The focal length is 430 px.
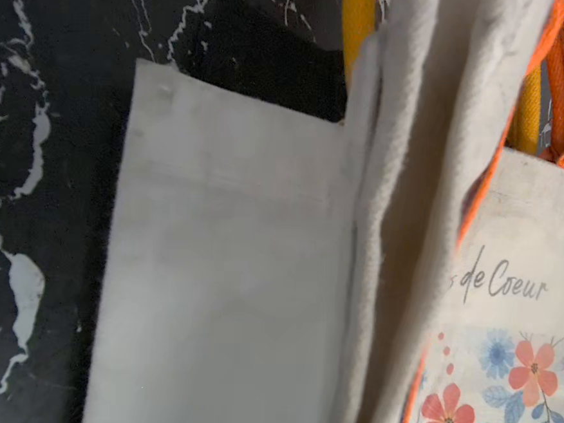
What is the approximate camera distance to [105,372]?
0.495ft

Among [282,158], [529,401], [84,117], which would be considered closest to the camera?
[84,117]

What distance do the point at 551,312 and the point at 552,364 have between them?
3.1cm

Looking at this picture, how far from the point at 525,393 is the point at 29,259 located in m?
0.258

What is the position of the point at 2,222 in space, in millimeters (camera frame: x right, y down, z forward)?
(-79, 4, 138)

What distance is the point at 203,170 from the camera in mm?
163

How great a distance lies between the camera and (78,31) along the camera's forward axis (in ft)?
0.484

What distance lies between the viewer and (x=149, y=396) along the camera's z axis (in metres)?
0.155

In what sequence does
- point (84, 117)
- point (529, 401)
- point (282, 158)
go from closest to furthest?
point (84, 117), point (282, 158), point (529, 401)

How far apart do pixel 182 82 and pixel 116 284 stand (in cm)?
6.8

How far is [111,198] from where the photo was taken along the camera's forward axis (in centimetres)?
15.5

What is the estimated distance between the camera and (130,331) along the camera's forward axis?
154 millimetres

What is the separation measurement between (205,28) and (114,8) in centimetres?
3.1

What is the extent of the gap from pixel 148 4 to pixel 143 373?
0.385 feet

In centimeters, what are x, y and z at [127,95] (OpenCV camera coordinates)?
(-4.9, -3.5, 15.7)

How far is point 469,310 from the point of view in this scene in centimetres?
22.8

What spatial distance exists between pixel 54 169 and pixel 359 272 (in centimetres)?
10.7

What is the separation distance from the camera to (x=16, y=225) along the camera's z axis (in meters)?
0.140

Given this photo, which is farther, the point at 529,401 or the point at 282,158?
the point at 529,401

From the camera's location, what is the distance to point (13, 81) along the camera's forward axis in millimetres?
139

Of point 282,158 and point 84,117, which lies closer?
point 84,117

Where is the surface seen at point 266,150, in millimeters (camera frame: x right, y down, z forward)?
(-4, -21, 171)
